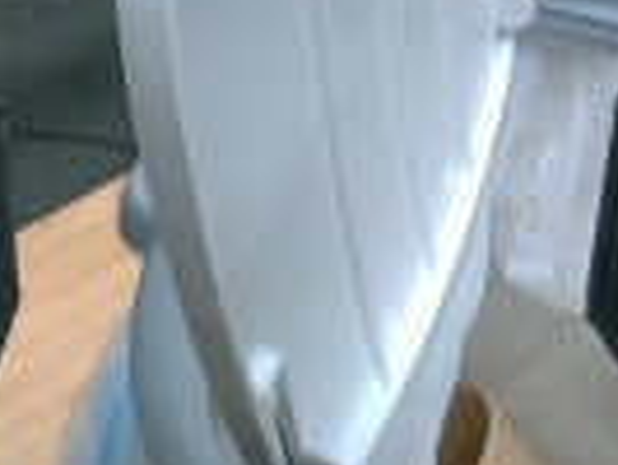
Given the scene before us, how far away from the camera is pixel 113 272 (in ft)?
1.704

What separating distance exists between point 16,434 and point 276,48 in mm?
362

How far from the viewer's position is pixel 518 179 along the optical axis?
272 millimetres

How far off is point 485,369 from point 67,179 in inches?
51.26

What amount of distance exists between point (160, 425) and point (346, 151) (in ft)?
0.177

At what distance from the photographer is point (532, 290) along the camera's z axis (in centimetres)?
28.3

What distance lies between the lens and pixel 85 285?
1.679 ft

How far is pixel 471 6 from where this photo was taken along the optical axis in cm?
22.9

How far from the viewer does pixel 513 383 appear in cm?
32.8

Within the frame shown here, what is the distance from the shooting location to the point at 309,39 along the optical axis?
14.0 cm

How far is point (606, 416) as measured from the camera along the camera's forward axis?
1.103 ft

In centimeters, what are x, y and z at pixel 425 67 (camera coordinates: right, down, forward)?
(2.3, -3.3, 20.1)

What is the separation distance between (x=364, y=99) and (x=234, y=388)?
0.189 ft

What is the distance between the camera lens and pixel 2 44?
1.783m

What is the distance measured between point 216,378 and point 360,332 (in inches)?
2.18

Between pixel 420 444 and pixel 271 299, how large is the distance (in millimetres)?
76

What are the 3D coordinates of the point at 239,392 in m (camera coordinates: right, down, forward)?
(-0.010, 0.021, 0.136)

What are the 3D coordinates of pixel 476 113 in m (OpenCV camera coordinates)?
(0.040, -0.029, 0.246)
